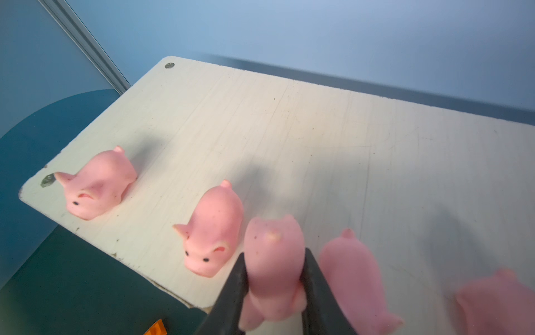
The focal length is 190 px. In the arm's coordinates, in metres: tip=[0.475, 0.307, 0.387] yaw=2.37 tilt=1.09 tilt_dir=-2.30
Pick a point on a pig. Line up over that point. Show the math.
Pig: at (95, 189)
Going straight down, the gripper lands at: (266, 260)
Offset right in the picture ~ -0.115 m
Offset up in the picture ~ 0.042 m
Picture right, in the arm's axes = (cos(yaw), sin(yaw)) = (cos(2.37), sin(2.37)) = (-0.717, 0.697)
Picture up, in the arm's axes = (-sin(yaw), cos(yaw)) = (-0.697, -0.717)
Move = offset right * picture right + offset up * picture up = -0.115 * (-0.717, 0.697) + 0.042 * (-0.697, -0.717) = (0.053, -0.110) m
Target = tip + move = (0.475, 0.307) + (0.053, -0.110) = (0.528, 0.197) m
Distance to move = sqrt(0.053**2 + (-0.110)**2) = 0.122 m
Lined up already (within 0.02 m)? 0.122 >= 0.02, so no
